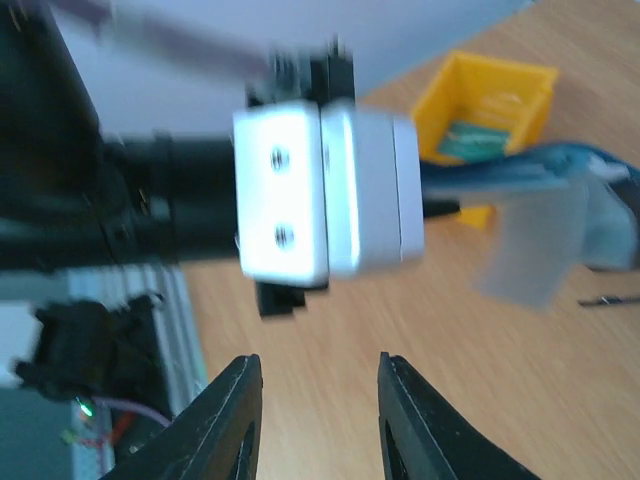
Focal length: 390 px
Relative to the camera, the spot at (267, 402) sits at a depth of 16.0 inches.
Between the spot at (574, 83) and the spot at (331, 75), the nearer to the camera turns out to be the spot at (331, 75).
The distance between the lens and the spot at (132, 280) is 21.1 inches.
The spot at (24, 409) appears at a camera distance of 19.2 inches.
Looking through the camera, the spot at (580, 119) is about 18.0 inches away.
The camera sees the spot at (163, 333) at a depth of 18.8 inches.
